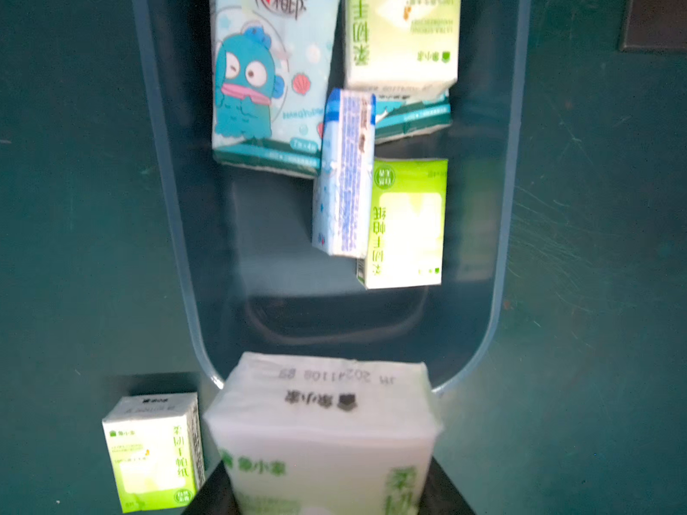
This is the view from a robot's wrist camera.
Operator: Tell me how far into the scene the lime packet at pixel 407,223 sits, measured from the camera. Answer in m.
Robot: That's 0.184 metres.
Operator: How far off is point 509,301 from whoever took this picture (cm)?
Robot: I'd estimate 23.8 centimetres.
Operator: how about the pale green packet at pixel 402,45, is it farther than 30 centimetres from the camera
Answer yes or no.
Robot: No.
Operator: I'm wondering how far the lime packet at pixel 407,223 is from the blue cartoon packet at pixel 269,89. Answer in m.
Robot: 0.104 metres or so.
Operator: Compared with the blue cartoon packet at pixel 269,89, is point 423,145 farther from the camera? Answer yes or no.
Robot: Yes.
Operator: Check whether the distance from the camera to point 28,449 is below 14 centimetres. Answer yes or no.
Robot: No.
